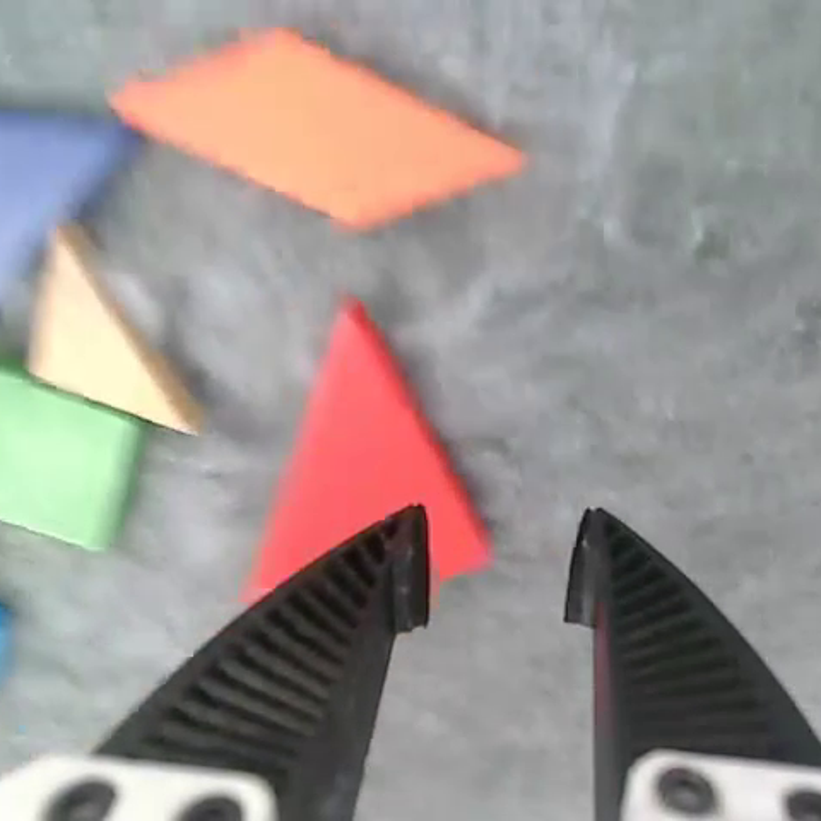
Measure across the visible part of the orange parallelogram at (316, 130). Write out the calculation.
Real size: about 2.7 cm
Edges: (287, 196), (348, 62)
Size in pixels = sqrt((348 - 287)^2 + (196 - 62)^2) = 147 px
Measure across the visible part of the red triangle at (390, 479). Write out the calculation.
Real size: about 4.4 cm
Edges: (292, 449), (473, 506)
Size in pixels = sqrt((473 - 292)^2 + (506 - 449)^2) = 190 px
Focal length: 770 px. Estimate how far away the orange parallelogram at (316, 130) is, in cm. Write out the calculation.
Distance from the camera = focal length * real size / size in pixels = 770 * 2.7 / 147 = 14.1 cm
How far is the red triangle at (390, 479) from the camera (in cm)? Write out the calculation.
Distance from the camera = focal length * real size / size in pixels = 770 * 4.4 / 190 = 17.8 cm
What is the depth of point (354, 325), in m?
0.163
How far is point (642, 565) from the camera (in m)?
0.113
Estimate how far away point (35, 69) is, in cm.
14.7
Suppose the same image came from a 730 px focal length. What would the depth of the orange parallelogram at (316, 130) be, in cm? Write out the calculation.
Distance from the camera = focal length * real size / size in pixels = 730 * 2.7 / 147 = 13.4 cm
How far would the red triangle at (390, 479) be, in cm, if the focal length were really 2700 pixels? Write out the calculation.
Distance from the camera = focal length * real size / size in pixels = 2700 * 4.4 / 190 = 62.5 cm
